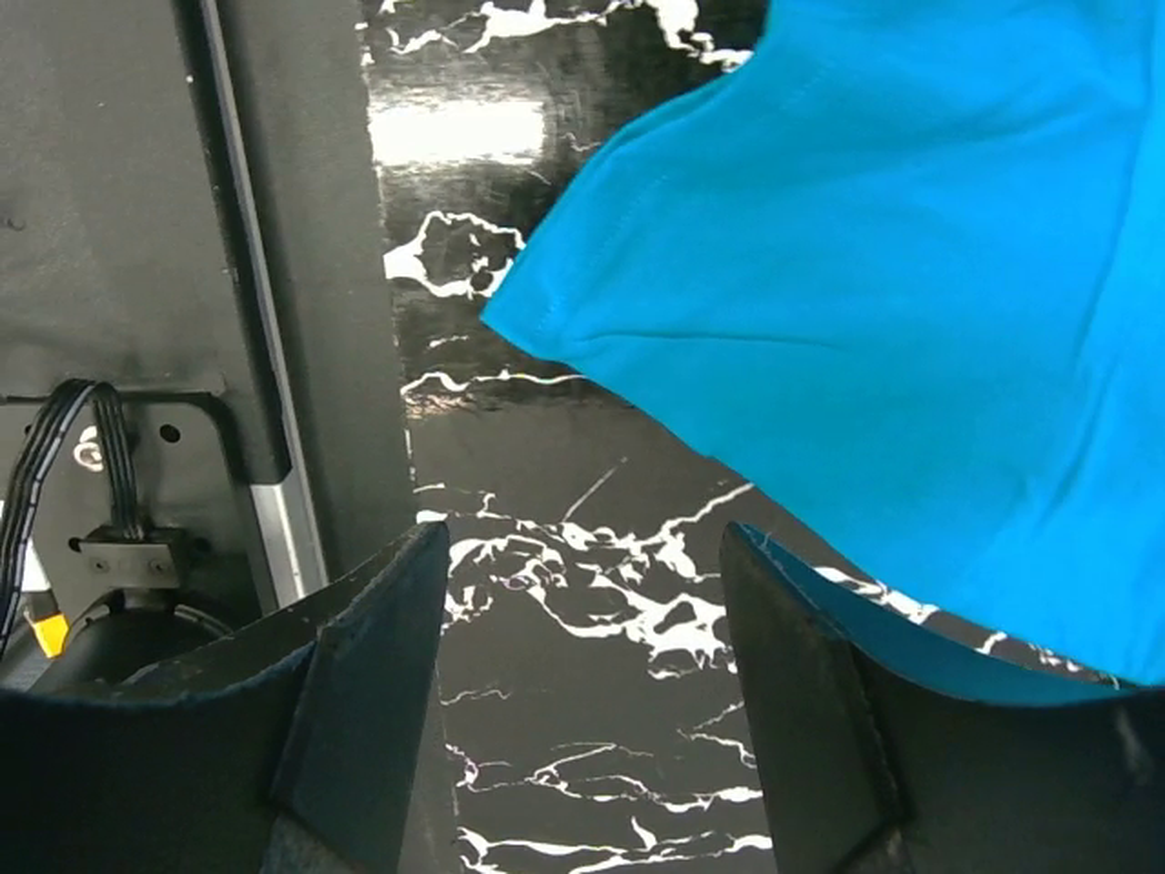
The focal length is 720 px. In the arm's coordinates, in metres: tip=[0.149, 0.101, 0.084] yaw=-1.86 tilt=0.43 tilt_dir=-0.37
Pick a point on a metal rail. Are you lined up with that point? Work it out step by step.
Metal rail: pixel (290, 532)
Where the gripper would land: (575, 398)
Gap right in the image: about -0.098 m
Gap up in the image: about -0.047 m
Image right, in the arm's axes = (cos(yaw), sin(yaw)) = (cos(-1.86), sin(-1.86)) = (-0.285, -0.958)
Image up, in the arm's axes = (-sin(yaw), cos(yaw)) = (0.958, -0.285)
Move = gap right * image right + gap up * image up = -0.098 * (-0.285, -0.958) + (-0.047) * (0.958, -0.285) = (-0.017, 0.107) m
New position = tip + move = (0.149, 0.101) + (-0.017, 0.107) = (0.132, 0.208) m
Distance to move = sqrt((-0.017)^2 + 0.107^2) = 0.108 m
Lined up (within 0.02 m)? 0.108 >= 0.02, so no
